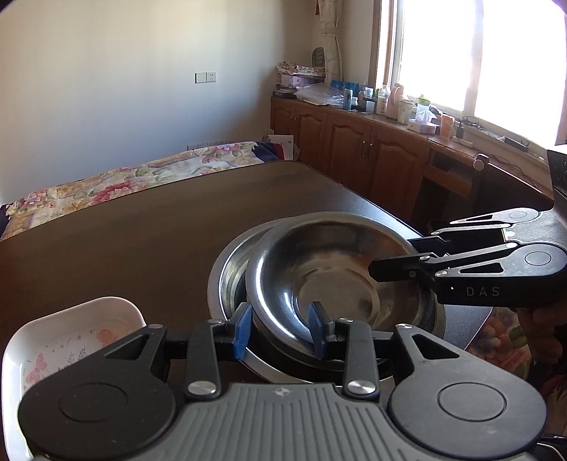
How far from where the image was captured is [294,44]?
1953 millimetres

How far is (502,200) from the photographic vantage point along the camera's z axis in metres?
0.51

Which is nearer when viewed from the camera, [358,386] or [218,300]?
[358,386]

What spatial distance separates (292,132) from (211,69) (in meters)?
0.82

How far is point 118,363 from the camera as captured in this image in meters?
0.06

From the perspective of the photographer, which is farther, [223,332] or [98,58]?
[98,58]

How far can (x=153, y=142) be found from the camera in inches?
71.47

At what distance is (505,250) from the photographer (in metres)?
0.13

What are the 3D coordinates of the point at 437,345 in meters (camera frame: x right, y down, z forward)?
(0.053, 0.038, 0.076)

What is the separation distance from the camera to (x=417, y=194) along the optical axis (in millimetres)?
1227

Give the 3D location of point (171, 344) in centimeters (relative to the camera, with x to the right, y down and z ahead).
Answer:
(-4.1, 4.1, 8.7)

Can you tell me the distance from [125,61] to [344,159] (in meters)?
1.68

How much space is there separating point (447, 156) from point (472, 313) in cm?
111.4

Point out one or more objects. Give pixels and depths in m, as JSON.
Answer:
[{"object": "larger steel dish", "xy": [225, 274], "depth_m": 0.178}, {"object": "table", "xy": [136, 230], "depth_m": 0.322}]

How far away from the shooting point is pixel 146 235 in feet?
1.04

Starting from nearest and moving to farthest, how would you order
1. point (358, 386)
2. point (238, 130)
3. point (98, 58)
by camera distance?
point (358, 386), point (98, 58), point (238, 130)

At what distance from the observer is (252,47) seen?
181.2 cm

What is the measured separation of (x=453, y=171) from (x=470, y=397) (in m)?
1.32
